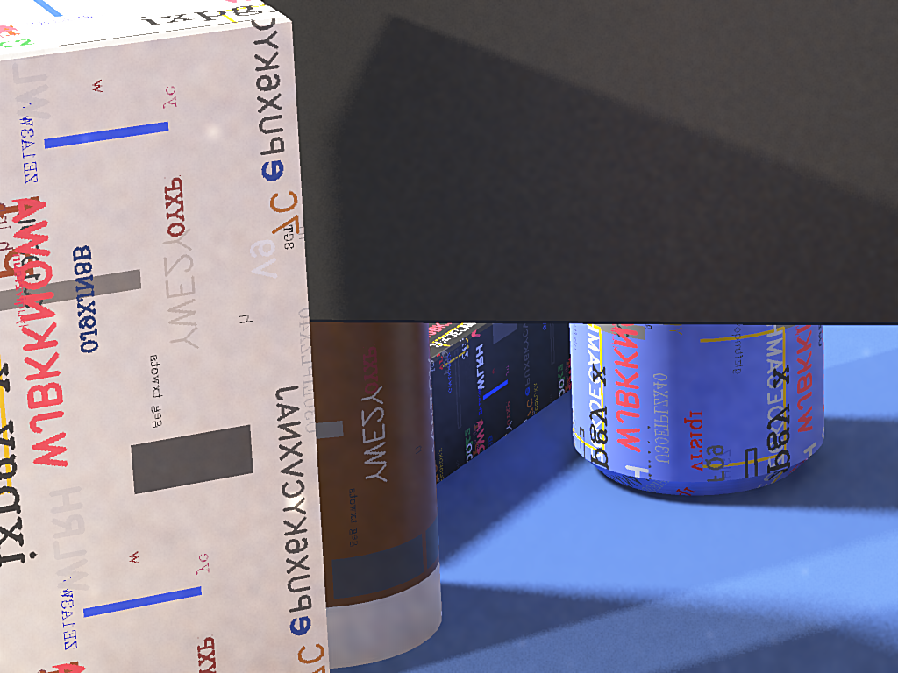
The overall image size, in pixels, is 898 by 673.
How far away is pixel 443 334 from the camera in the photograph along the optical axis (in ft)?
2.915

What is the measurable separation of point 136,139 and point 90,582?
3.15 inches

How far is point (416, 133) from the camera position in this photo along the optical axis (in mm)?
687

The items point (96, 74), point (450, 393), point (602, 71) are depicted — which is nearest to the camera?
point (96, 74)

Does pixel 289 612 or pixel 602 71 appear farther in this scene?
pixel 602 71

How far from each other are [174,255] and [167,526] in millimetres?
50

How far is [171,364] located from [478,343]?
11.67 inches

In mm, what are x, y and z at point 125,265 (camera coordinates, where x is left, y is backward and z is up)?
(55, -591, 12)

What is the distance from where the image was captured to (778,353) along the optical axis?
0.854 meters

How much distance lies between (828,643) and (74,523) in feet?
0.773

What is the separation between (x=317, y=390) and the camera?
75.6 cm

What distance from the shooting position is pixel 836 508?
855 millimetres

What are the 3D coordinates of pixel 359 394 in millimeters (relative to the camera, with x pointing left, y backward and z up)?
(20, -759, -13)

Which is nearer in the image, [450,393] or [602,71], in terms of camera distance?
[602,71]

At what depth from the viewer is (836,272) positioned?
685 millimetres

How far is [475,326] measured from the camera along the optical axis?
89.3 cm

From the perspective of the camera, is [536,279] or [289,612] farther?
[536,279]

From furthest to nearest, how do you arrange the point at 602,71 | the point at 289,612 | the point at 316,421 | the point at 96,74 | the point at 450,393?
the point at 450,393 → the point at 316,421 → the point at 602,71 → the point at 289,612 → the point at 96,74

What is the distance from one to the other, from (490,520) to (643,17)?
0.215 meters

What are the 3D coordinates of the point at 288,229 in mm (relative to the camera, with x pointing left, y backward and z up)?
(28, -601, 19)

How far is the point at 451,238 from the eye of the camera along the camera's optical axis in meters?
0.694

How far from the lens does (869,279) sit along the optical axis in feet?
2.245

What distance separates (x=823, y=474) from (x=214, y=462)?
30.1 cm
